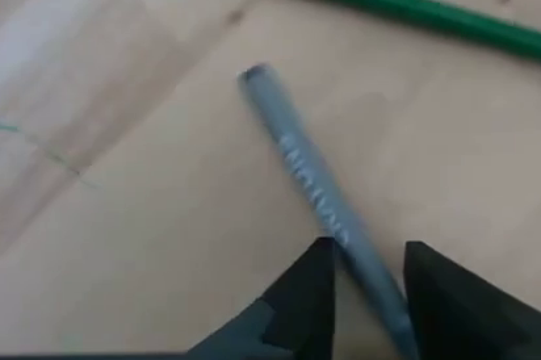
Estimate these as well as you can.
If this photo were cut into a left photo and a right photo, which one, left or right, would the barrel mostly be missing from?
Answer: Left.
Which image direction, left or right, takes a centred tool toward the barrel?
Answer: Right.
